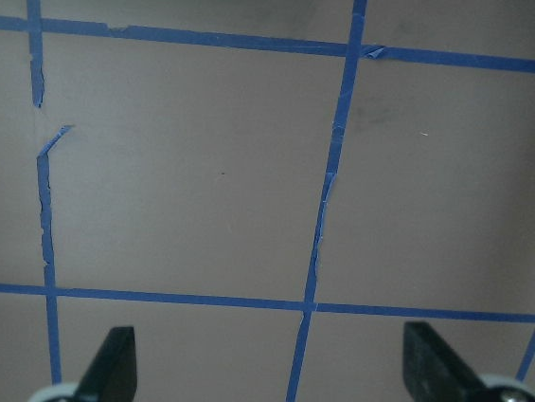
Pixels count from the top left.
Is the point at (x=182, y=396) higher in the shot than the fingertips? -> No.
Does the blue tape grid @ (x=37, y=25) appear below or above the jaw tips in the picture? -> The blue tape grid @ (x=37, y=25) appears above the jaw tips in the picture.
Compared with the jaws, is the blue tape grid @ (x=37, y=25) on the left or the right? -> Left, that's it.
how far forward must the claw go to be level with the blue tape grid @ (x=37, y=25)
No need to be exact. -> Roughly 19 cm.
